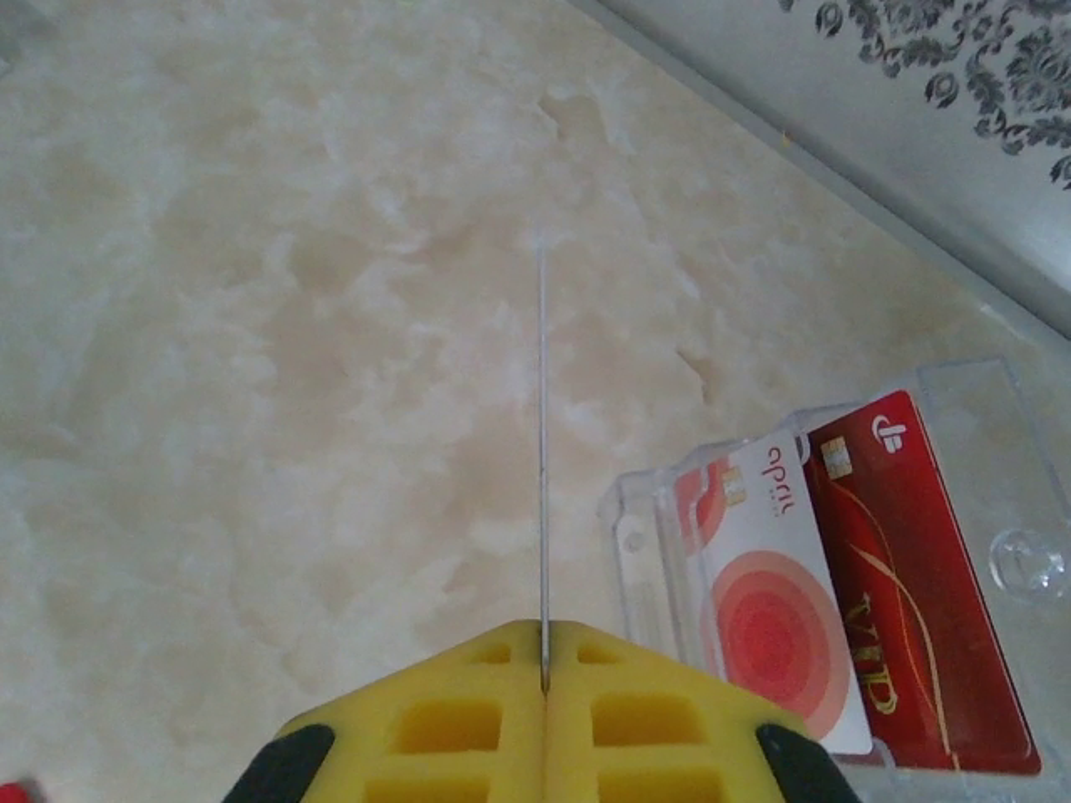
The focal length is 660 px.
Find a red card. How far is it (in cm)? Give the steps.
Location: (904, 571)
Edge pixels: (842, 417), (965, 769)
Size in pixels = √((965 - 842)² + (769 - 417)²) = 373 px
True size ≈ 8.9 cm
Distance from the camera = focal length × true size / size in pixels = 660 × 8.9 / 373 = 15.7 cm
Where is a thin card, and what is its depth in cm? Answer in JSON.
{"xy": [539, 435], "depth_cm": 26.9}
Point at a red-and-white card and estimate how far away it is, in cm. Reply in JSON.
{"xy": [778, 586], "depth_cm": 18.7}
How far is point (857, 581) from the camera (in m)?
0.177
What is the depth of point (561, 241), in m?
0.305
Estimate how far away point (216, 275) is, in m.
0.309
